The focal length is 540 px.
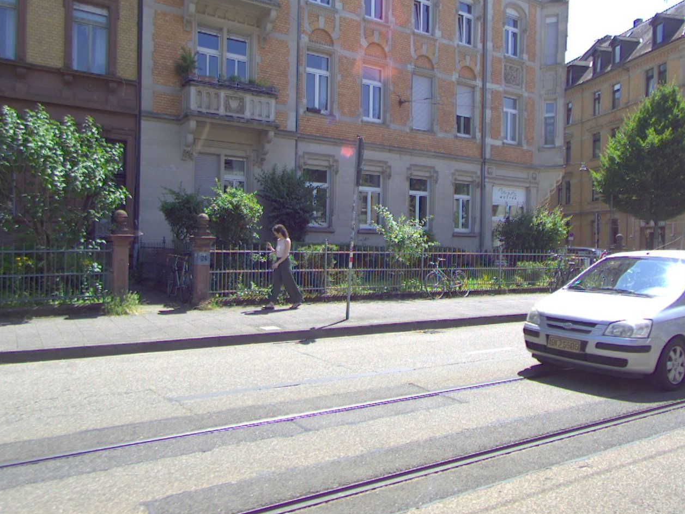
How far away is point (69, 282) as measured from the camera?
11029mm

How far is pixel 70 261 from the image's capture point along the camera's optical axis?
11188 mm

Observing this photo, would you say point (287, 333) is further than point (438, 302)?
No

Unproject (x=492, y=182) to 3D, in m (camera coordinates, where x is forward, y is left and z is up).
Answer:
(24.75, -6.84, 3.27)

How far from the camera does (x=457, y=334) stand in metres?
9.07

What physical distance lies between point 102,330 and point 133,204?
8.70 metres

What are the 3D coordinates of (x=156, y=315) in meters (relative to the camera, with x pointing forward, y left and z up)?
(9.24, 3.25, -0.97)

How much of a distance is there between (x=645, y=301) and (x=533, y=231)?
14528mm

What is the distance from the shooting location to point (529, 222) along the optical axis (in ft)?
67.0

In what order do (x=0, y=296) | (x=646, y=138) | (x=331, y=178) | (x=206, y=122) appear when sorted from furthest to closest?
(x=646, y=138) → (x=331, y=178) → (x=206, y=122) → (x=0, y=296)

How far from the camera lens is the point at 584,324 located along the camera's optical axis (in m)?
6.92

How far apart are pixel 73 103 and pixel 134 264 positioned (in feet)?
15.5

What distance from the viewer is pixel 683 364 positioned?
640cm

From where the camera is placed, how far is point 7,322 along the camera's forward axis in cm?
813

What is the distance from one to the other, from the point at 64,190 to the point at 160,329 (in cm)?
475

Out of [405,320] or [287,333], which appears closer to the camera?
[287,333]

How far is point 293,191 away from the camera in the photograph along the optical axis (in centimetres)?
1756

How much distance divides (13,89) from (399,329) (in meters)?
12.1

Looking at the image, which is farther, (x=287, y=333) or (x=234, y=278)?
(x=234, y=278)

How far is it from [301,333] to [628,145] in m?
23.5

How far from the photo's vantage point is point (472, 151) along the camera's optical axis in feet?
78.1

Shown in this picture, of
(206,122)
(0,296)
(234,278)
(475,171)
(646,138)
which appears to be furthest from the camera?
(646,138)

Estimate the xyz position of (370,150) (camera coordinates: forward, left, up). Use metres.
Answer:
(20.66, -1.04, 3.94)
